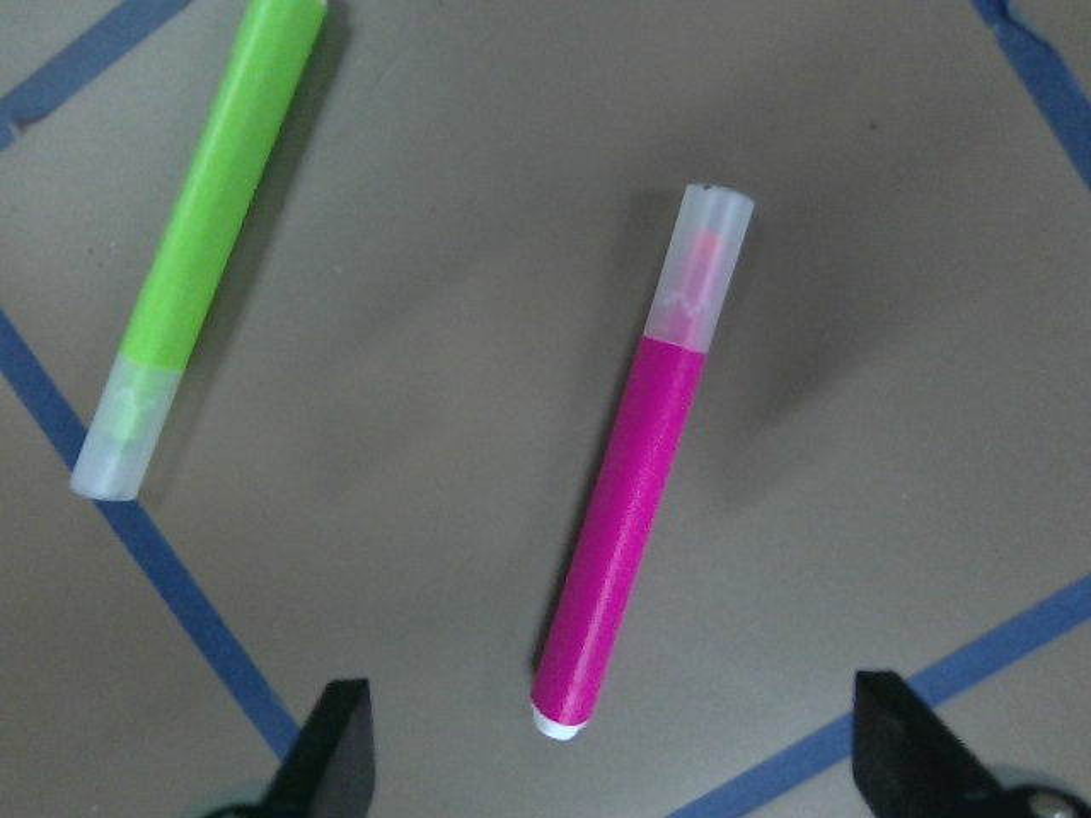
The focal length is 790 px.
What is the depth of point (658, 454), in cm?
17.9
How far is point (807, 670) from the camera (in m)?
0.194
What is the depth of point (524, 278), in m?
0.188
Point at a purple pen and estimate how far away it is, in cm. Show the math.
Pixel: (713, 217)
Edge pixels: (550, 737), (723, 187)
Apparent size = sqrt((723 - 550)^2 + (737 - 187)^2) = 577 px
Real size: about 13.2 cm
Depth = focal length * real size / apparent size = 790 * 13.2 / 577 = 18.1 cm
